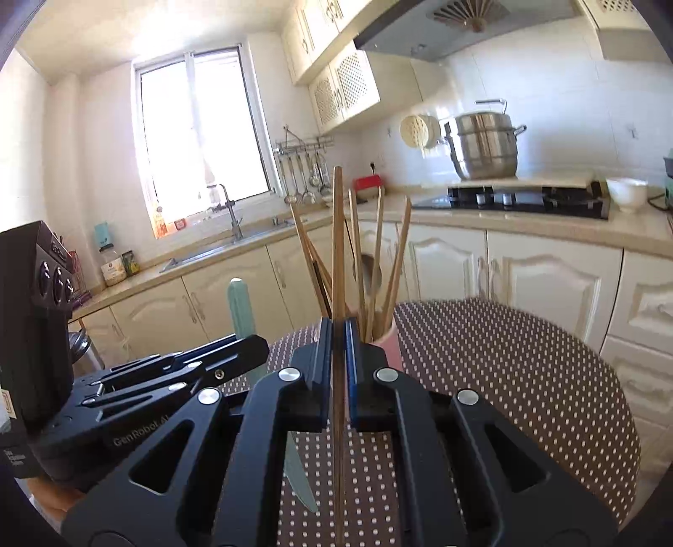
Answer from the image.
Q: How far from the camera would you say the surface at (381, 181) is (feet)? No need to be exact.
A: 6
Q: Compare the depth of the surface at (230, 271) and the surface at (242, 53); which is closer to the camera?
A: surface at (230, 271)
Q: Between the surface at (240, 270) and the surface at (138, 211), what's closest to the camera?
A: surface at (240, 270)
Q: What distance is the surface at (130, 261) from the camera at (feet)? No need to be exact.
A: 4
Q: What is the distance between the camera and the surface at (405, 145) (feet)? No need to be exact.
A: 5
